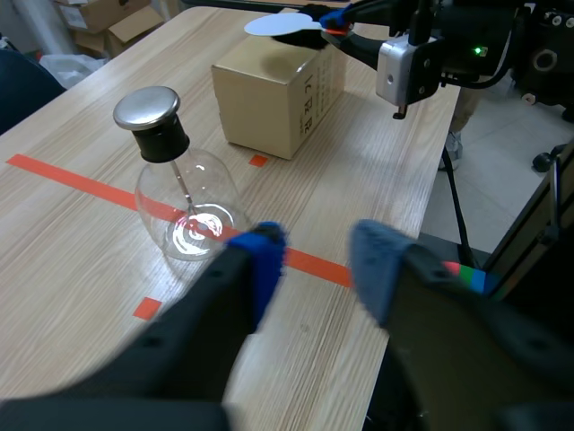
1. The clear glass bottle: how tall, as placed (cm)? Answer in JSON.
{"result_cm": 15.2}
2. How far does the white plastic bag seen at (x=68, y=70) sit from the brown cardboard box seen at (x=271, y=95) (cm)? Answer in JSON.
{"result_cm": 197.6}
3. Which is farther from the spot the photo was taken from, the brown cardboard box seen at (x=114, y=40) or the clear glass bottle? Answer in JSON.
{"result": "brown cardboard box"}
